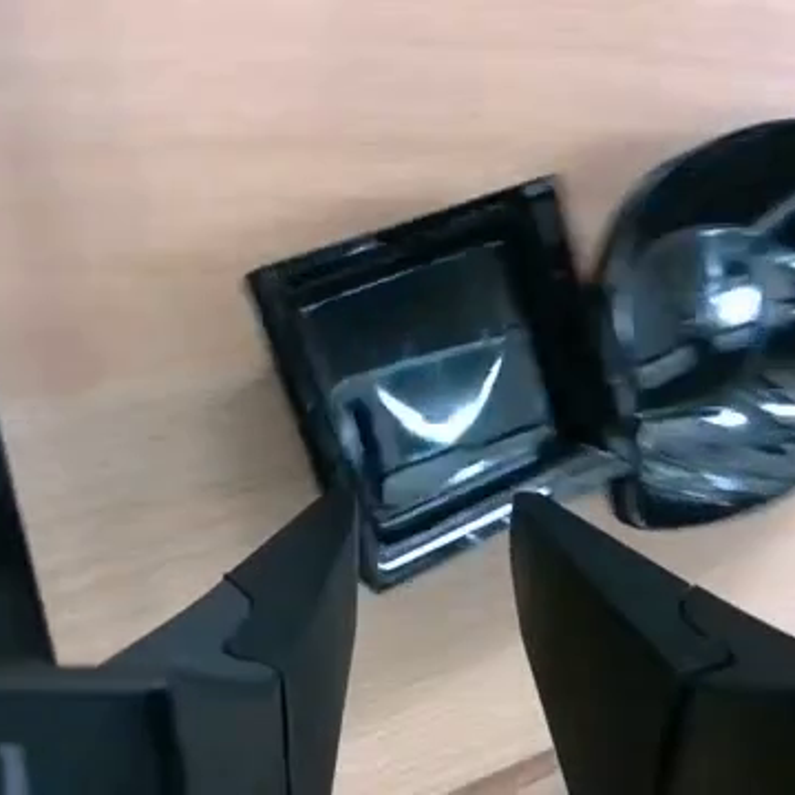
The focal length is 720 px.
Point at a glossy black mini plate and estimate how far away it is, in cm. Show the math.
Pixel: (425, 319)
Opposite edges: (398, 225), (499, 529)
Span in the image = √((499 − 398)² + (529 − 225)²) = 320 px
True span ≈ 6.3 cm
Distance = focal length × true span ÷ span in the image = 720 × 6.3 ÷ 320 = 14.2 cm
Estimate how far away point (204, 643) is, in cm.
6.0
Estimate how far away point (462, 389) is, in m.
0.145
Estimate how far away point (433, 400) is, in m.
0.143
